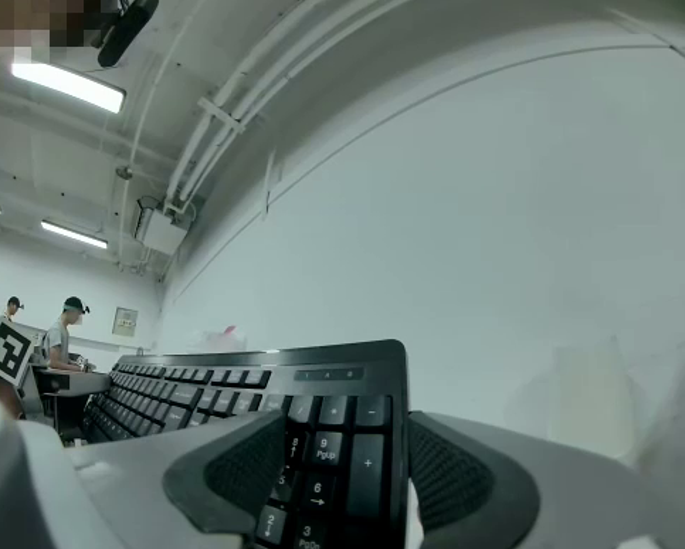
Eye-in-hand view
distance camera the point at (420, 335)
52.8 centimetres
Give the depth of the point at (505, 280) relative to the camera.
44.1 centimetres
The point at (175, 176) or the point at (393, 138), farther from camera?
the point at (175, 176)
farther from camera: the point at (319, 314) or the point at (213, 168)?
the point at (213, 168)
